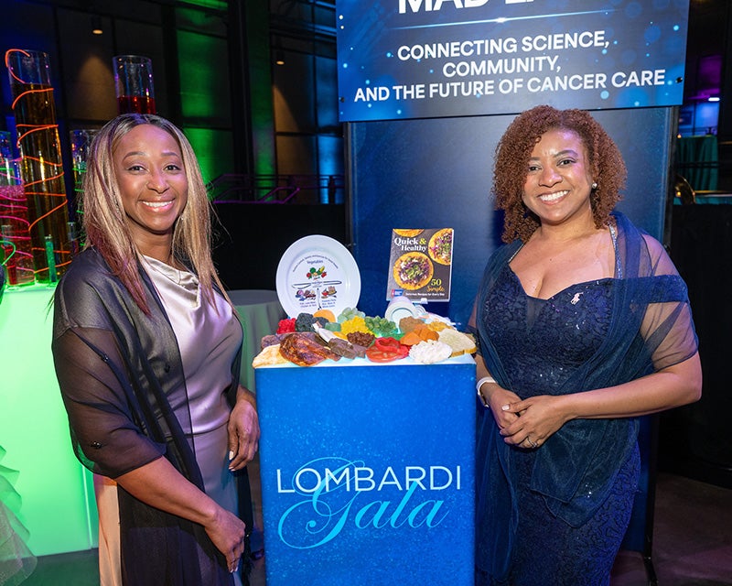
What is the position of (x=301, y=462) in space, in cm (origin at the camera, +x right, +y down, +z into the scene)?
(-15, 39, 132)

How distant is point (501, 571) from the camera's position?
1.58 metres

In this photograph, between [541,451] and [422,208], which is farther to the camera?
[422,208]

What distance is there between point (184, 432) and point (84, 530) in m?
1.77

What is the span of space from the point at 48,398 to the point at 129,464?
1580mm

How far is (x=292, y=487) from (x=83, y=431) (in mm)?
472

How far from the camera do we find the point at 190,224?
56.9 inches

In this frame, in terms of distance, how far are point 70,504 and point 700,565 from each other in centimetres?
282

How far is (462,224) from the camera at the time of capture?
225cm

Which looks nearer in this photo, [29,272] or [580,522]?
[580,522]

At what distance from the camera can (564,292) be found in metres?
1.47

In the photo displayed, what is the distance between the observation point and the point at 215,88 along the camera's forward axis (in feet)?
37.5

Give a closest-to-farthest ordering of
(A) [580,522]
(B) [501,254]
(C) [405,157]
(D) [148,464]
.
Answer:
(D) [148,464] < (A) [580,522] < (B) [501,254] < (C) [405,157]

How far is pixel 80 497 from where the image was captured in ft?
8.40

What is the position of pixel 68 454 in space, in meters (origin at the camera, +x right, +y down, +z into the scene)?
(-1.30, 0.70, 2.50)

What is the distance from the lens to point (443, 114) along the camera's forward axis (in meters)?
2.09

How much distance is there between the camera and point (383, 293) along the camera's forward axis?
2.30m

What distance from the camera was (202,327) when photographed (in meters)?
1.35

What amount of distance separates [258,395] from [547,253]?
872mm

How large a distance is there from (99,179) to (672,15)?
1.86 m

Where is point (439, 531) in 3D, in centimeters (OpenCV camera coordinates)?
(17, 56, 135)

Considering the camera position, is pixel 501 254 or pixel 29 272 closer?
pixel 501 254

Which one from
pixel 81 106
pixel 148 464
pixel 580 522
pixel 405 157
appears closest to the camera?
pixel 148 464
